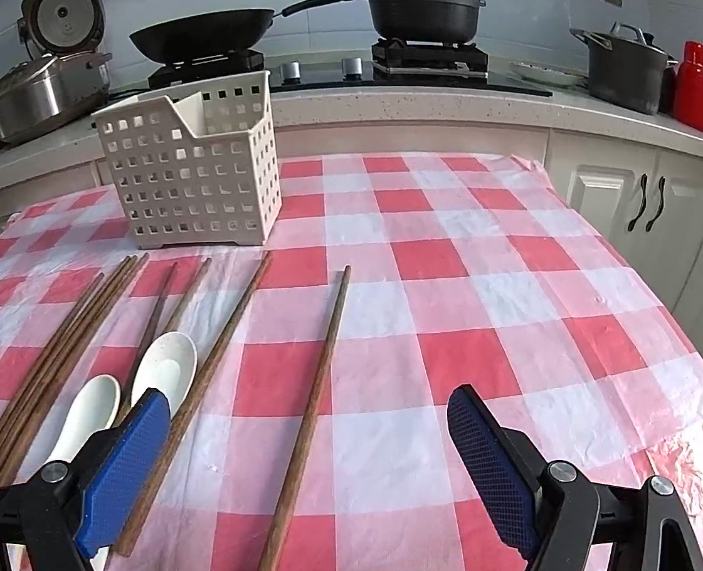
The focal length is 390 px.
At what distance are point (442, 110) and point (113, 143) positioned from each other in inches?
16.53

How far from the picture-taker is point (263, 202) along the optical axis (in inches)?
13.06

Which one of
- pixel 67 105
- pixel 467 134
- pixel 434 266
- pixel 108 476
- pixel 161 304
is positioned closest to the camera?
pixel 108 476

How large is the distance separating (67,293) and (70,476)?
31.8 centimetres

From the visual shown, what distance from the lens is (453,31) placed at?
2.014 ft

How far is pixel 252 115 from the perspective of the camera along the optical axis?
0.340 metres

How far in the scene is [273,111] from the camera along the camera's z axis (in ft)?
1.578

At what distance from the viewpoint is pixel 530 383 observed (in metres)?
0.216

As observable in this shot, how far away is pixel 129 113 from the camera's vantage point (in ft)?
0.865

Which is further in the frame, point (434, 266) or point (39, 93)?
point (39, 93)

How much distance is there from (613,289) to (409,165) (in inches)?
12.36

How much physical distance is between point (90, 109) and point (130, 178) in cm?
72.0

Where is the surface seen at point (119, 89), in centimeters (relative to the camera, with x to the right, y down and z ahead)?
(-67.3, -59.7, 89.4)

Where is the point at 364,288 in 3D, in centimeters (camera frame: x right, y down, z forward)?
(0.9, 0.2, 29.2)

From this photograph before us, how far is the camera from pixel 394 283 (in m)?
0.296

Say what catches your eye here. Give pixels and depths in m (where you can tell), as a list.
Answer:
- white perforated utensil basket (194,172): 0.300 m
- red bottle (696,88)

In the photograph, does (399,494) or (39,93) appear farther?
(39,93)

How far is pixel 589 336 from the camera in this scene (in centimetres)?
24.4
